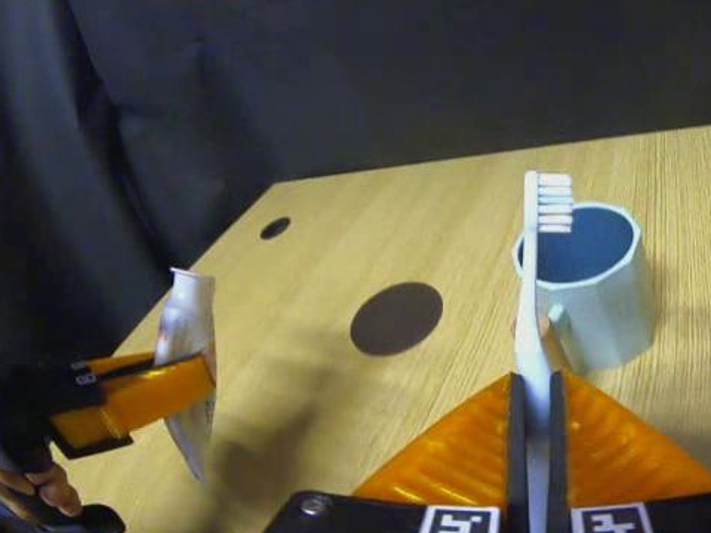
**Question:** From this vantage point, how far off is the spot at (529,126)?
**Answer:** Around 0.495 m.

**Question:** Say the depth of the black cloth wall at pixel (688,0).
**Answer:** The camera is 0.274 m from the black cloth wall at pixel (688,0).

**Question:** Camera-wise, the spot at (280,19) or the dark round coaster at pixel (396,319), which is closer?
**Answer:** the dark round coaster at pixel (396,319)

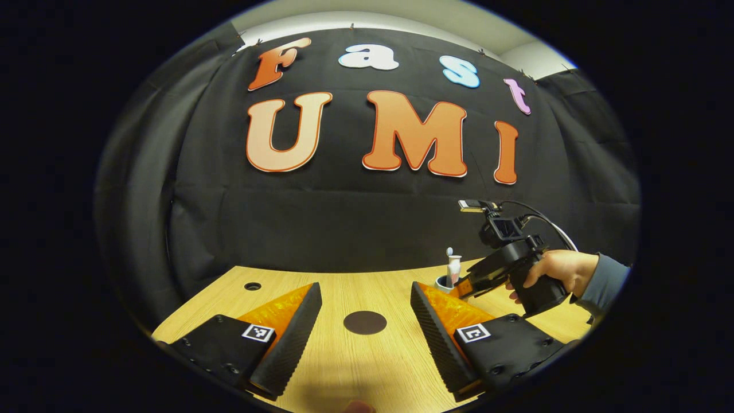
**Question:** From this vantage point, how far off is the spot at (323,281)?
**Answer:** Around 0.554 m.

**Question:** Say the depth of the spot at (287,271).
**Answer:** The camera is 0.589 m from the spot at (287,271).

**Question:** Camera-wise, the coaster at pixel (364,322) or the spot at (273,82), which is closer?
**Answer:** the coaster at pixel (364,322)

